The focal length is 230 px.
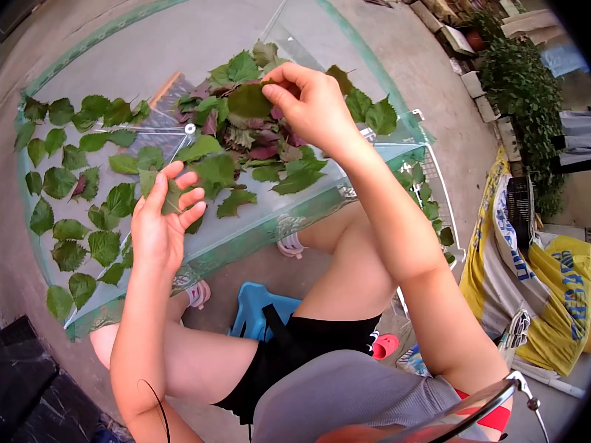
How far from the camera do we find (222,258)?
0.278 metres

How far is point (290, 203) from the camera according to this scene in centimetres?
29.7

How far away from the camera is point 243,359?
0.397 metres

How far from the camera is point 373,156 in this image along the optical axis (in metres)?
0.219

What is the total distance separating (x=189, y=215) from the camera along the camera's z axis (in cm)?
25.3

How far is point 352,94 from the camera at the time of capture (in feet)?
1.238

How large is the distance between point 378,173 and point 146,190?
0.263 metres

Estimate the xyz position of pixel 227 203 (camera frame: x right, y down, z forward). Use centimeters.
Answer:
(-10.5, -2.8, 33.8)

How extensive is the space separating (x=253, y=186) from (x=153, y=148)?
0.900 feet

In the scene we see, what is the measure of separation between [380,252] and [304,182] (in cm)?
15.5

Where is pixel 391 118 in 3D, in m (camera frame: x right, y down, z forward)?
(0.178, -0.186, 0.356)

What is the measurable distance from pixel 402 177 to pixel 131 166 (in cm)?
75.8

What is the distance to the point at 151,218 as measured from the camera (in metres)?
0.201

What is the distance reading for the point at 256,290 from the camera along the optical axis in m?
0.737

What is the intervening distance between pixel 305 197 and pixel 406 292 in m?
0.203

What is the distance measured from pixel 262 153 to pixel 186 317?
64.4 centimetres

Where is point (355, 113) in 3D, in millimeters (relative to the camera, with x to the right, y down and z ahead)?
(118, -207, 389)

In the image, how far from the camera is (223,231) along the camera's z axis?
0.941 ft
